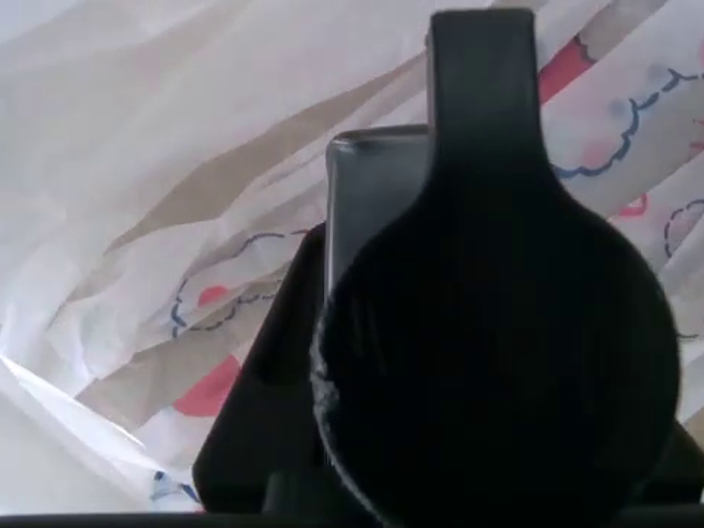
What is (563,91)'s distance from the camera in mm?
200

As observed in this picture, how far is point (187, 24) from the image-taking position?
0.513ft

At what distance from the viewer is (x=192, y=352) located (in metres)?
0.190

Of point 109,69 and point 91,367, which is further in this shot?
point 91,367

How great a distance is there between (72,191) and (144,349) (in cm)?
6.5

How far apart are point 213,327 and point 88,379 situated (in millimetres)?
50

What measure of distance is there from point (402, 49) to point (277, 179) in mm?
75

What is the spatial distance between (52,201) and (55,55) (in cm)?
5.5

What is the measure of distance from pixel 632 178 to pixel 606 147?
0.055 ft

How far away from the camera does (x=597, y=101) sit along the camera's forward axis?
19.7 cm

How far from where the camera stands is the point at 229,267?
0.198 metres

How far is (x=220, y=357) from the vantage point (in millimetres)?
189

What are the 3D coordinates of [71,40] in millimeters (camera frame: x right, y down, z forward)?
(-83, -66, 142)

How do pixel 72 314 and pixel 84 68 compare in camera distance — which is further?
pixel 72 314

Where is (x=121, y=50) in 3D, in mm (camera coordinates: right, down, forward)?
(-72, -66, 149)

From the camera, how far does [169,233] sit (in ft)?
0.646

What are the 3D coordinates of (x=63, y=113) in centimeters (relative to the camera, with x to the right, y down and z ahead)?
(-9.2, -4.8, 15.5)

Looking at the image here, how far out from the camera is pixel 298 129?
203 mm

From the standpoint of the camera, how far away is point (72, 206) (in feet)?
0.592

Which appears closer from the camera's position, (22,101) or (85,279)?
(22,101)

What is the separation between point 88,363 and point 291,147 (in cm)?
11.7
